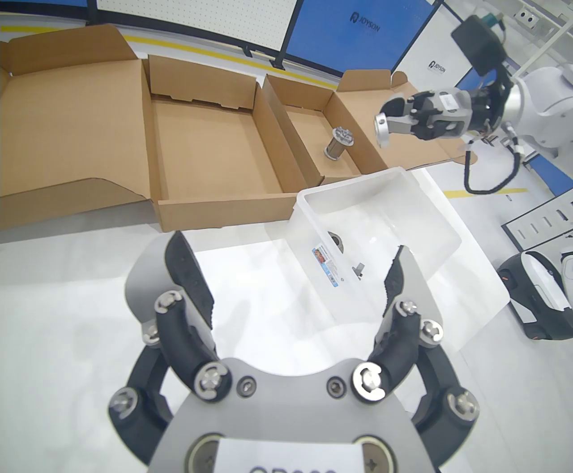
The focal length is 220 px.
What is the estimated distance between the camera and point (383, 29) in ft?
5.646

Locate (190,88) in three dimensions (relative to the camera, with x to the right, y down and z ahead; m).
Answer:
(-0.176, -0.288, 0.399)

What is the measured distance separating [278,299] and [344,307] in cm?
9.3

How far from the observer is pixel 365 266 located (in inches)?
15.94

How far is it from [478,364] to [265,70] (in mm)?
2280

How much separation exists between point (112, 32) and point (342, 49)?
2.135 m

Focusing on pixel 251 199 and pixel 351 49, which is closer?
pixel 251 199

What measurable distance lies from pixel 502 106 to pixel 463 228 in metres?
0.444

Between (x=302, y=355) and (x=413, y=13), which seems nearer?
(x=302, y=355)

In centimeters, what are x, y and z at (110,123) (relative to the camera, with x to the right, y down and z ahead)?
(-22.8, -15.2, 27.0)

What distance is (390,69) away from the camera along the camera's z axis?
205.4cm

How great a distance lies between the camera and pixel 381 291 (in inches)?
15.35

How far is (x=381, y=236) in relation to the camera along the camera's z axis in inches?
18.08

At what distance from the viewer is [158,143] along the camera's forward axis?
35.7 centimetres

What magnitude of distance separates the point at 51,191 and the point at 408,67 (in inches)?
118.03

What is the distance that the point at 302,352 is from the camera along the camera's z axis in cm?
29.1

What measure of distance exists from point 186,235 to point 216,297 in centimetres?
10.0

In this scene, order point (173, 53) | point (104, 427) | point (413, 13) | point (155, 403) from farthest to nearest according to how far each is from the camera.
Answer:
point (413, 13), point (173, 53), point (104, 427), point (155, 403)

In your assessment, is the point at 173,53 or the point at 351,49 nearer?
the point at 173,53

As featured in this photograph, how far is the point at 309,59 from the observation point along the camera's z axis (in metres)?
1.766

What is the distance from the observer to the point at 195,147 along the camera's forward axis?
1.264 feet

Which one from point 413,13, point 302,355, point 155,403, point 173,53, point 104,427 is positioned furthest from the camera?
point 413,13

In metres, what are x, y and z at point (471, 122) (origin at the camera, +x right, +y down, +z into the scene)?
(0.262, -0.160, 0.276)
